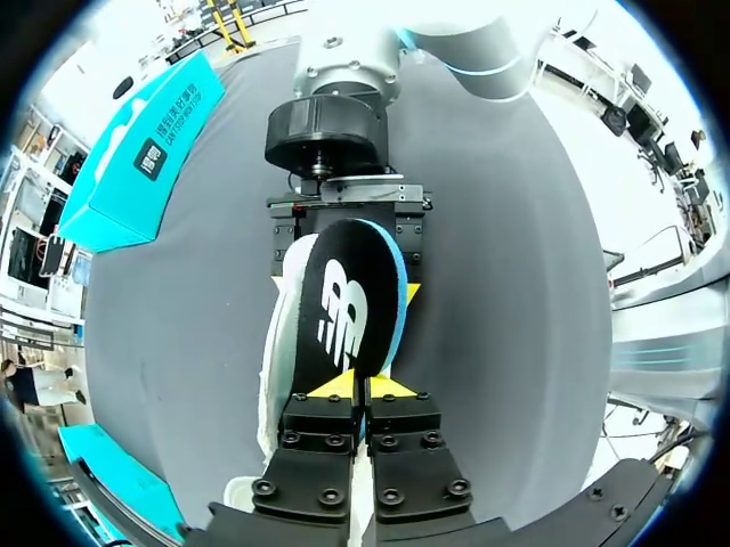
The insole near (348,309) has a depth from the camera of 4.4 inches.
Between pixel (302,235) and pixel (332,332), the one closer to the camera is pixel (332,332).
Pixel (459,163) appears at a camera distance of 9.9 inches.
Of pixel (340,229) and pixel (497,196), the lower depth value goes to pixel (340,229).
